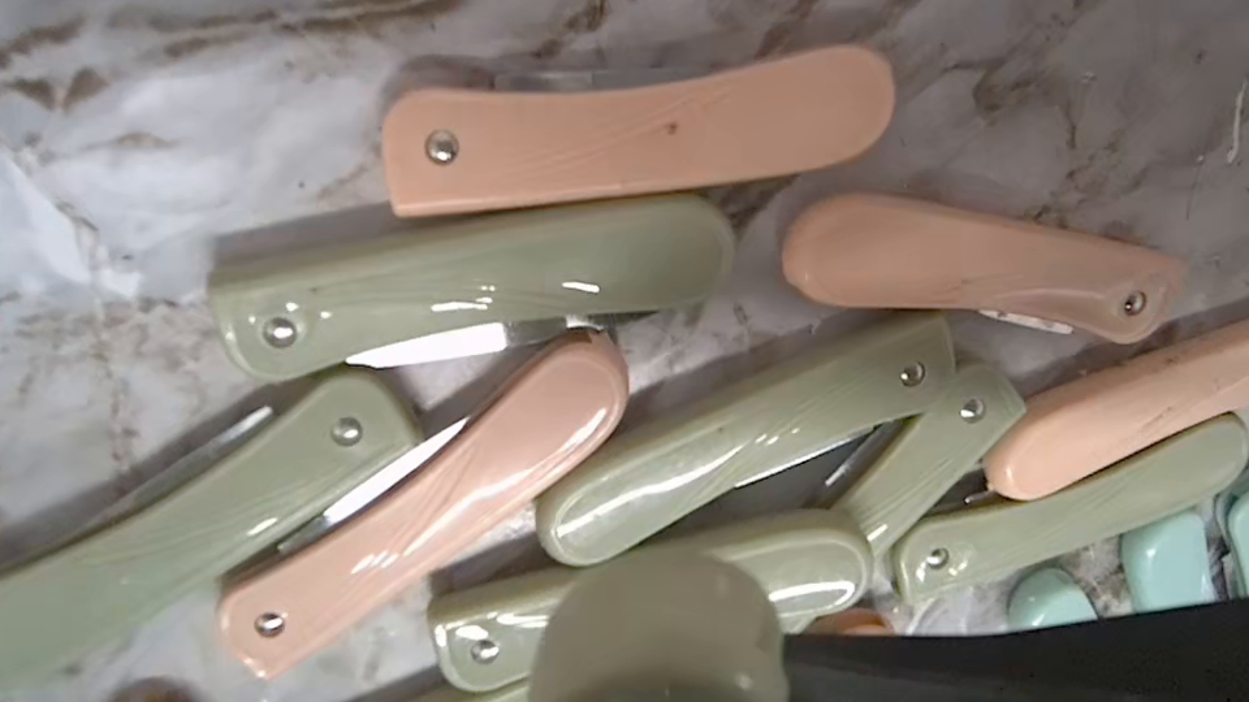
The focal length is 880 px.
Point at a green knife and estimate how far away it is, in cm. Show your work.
Pixel: (57, 605)
Edges: (140, 488), (200, 586)
Span in the image = √((200 - 140)² + (586 - 488)²) = 115 px
Actual span ≈ 2.1 cm
Depth = focal length · actual span / span in the image = 880 · 2.1 / 115 = 16.1 cm
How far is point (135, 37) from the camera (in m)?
0.148
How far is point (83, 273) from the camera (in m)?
0.158
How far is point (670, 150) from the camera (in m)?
0.164
